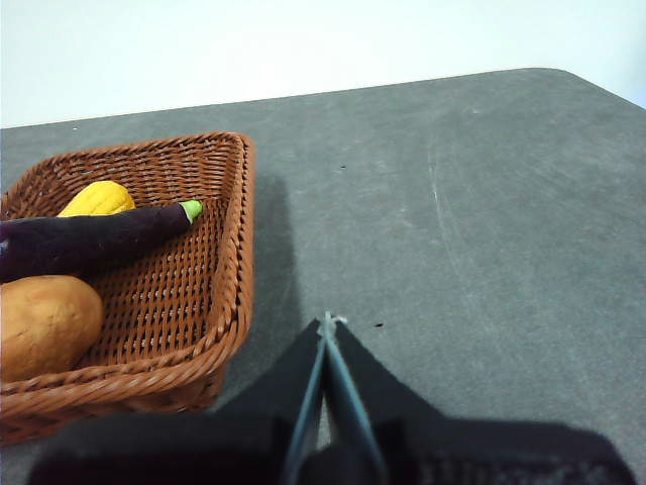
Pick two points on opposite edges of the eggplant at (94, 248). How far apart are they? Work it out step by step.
Physical size ~ 3.9 cm
Endpoints: (92, 215), (97, 274)
Apparent size = sqrt((97 - 92)**2 + (274 - 215)**2) = 59 px
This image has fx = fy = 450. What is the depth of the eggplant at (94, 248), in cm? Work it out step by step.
Depth = focal length * physical size / apparent size = 450 * 3.9 / 59 = 29.7 cm
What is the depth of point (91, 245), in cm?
29.3
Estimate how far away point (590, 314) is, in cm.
28.5
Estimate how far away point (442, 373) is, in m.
0.258
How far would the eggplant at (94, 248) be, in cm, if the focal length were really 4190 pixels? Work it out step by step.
Depth = focal length * physical size / apparent size = 4190 * 3.9 / 59 = 277.0 cm
